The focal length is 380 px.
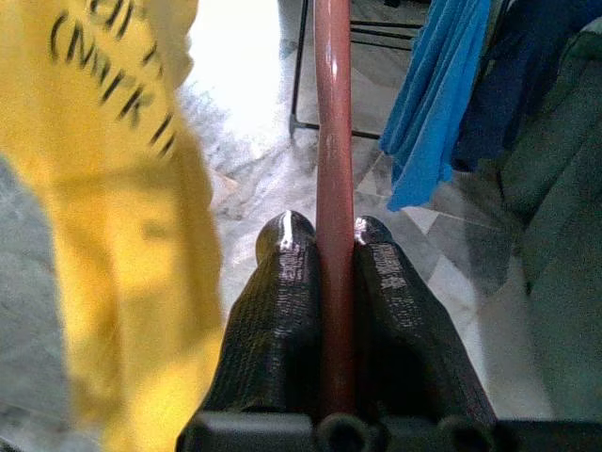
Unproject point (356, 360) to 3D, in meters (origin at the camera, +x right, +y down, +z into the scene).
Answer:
(0.010, 0.025, 0.068)

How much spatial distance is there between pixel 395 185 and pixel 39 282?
0.852m

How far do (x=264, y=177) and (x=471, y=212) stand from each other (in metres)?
0.610

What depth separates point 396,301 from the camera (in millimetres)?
64

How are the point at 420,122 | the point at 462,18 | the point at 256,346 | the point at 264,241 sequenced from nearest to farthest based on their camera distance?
the point at 256,346 → the point at 264,241 → the point at 462,18 → the point at 420,122

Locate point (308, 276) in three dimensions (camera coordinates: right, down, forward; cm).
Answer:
(0.1, 1.0, 6.9)

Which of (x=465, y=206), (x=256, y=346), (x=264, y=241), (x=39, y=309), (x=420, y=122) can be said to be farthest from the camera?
(x=465, y=206)

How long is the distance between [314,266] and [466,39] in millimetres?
574

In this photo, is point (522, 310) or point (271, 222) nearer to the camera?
point (271, 222)

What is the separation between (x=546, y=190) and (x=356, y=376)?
101.5 cm

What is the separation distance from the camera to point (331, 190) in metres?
0.082

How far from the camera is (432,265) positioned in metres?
0.979

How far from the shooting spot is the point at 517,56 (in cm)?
52.4

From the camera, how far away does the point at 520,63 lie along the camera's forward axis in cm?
52.7

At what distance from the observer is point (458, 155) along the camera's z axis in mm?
629

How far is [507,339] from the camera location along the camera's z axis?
2.872 feet

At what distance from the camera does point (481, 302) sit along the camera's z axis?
923mm

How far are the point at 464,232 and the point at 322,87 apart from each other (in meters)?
1.062

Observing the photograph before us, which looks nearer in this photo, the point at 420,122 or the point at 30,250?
the point at 420,122

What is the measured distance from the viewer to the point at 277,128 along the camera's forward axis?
129.4cm

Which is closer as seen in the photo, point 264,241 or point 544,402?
point 264,241

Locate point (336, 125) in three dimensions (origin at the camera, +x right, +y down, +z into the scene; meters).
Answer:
(0.008, -0.021, 0.085)

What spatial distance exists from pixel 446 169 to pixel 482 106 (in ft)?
0.420
